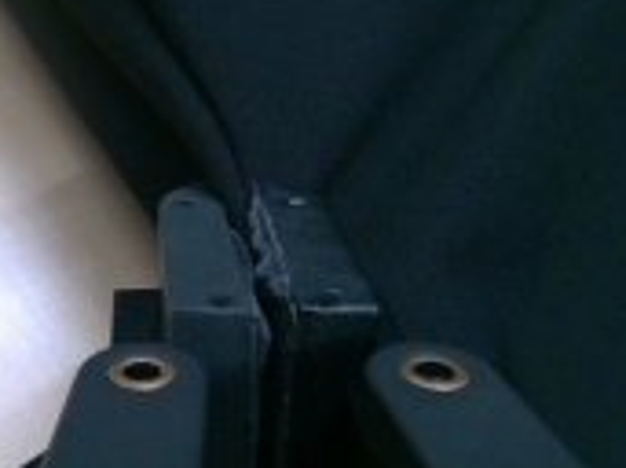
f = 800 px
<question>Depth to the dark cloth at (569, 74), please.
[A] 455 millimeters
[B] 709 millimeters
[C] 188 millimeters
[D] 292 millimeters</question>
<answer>[C] 188 millimeters</answer>
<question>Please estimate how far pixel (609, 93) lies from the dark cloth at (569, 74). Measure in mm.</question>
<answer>12 millimeters</answer>
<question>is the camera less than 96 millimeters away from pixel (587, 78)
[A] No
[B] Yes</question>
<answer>[A] No</answer>
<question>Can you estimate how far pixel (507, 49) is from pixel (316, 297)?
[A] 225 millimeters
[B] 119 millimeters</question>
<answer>[B] 119 millimeters</answer>
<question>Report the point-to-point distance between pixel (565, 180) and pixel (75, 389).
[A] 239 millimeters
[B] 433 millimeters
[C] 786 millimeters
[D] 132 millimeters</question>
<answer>[D] 132 millimeters</answer>
